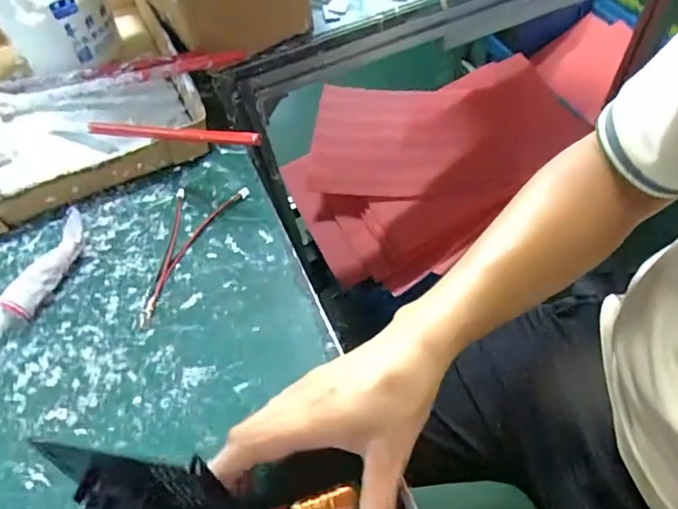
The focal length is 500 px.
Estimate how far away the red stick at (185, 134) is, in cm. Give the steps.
Opposite edges: (88, 128), (262, 140)
Physical size ≈ 15.1 cm
Size in pixels = √((262 - 88)² + (140 - 128)²) = 174 px
Distance from the camera = focal length · physical size / size in pixels = 500 · 15.1 / 174 = 43.4 cm
